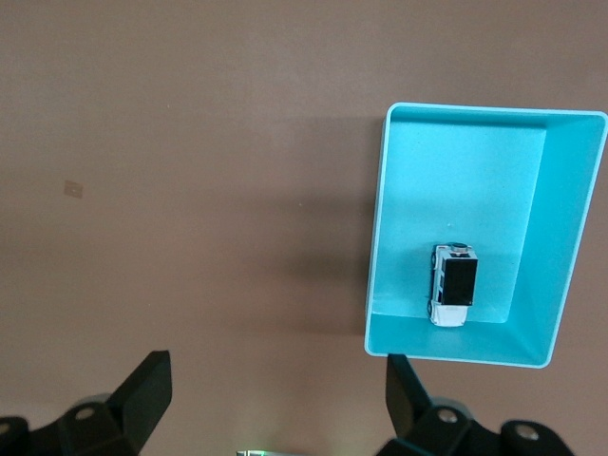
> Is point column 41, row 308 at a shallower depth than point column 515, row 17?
No.
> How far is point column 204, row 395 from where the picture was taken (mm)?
637
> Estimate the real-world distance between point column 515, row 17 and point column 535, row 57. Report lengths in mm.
57
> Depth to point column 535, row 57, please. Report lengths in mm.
473
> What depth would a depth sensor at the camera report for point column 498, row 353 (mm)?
489
